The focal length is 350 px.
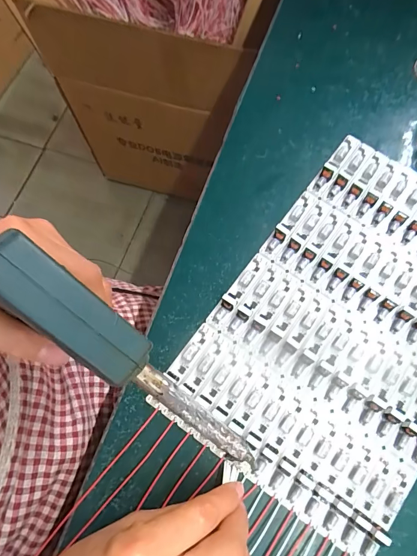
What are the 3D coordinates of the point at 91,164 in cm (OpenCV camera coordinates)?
(-37.1, -35.7, 123.8)

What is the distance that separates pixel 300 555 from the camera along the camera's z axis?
215 mm

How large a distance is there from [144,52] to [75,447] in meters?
0.736

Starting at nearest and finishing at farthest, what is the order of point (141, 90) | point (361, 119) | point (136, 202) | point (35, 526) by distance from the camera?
point (35, 526) → point (361, 119) → point (141, 90) → point (136, 202)

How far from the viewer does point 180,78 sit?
78.0 centimetres

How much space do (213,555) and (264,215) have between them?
25.1 centimetres

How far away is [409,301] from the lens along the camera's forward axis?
0.274 meters

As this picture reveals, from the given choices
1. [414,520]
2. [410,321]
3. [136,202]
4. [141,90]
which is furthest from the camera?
[136,202]

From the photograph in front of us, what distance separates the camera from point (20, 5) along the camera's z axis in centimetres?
79.4

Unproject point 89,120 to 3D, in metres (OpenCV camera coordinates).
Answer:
(-0.310, -0.408, 1.036)

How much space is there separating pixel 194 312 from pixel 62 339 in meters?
0.141

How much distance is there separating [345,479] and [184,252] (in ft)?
0.718

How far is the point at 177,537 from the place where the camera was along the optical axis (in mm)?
171

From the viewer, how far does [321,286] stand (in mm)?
287

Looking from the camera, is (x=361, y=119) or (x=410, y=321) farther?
(x=361, y=119)

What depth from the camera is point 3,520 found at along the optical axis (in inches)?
10.76

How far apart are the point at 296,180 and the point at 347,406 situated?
0.659ft

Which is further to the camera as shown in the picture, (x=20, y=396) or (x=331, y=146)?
(x=331, y=146)

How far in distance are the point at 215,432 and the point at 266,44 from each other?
1.277 feet

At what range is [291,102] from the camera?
0.360m

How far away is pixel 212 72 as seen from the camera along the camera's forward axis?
0.732 m

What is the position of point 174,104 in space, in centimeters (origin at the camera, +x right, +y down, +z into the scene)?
(-7.0, -37.2, 84.3)

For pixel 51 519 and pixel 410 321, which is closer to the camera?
pixel 410 321
